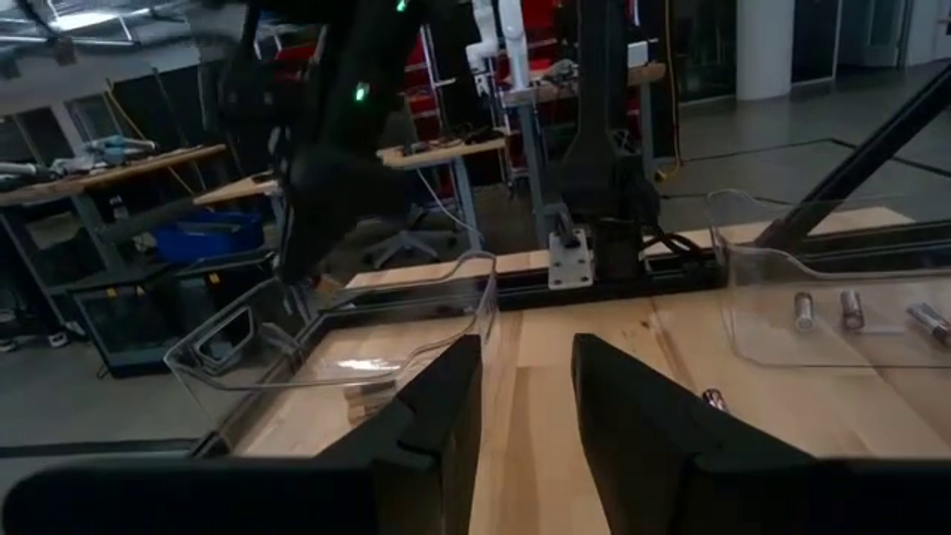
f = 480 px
**Which way must you shift to be aligned with the battery seen at <853, 317>: left or right?**
Right.

**How much further along its pointing direction must the tool tip go to reach the level of the battery seen at <853, 317> in centimeters? No need to be exact.**
Approx. 28 cm.

